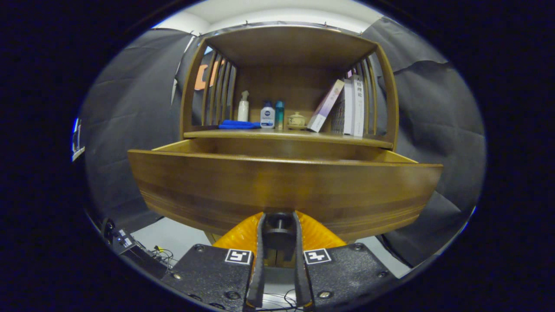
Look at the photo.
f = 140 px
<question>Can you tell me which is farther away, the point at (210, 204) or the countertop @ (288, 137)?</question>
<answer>countertop @ (288, 137)</answer>
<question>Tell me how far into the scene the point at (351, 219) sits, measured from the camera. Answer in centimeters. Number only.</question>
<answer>14.8</answer>
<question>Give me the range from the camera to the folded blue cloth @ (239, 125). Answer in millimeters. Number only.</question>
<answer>479</answer>
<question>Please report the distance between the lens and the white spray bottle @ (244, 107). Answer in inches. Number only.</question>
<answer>21.7</answer>
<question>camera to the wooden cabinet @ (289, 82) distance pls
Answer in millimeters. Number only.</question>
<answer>555</answer>
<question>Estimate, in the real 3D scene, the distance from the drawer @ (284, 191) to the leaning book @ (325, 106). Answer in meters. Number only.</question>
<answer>0.395</answer>
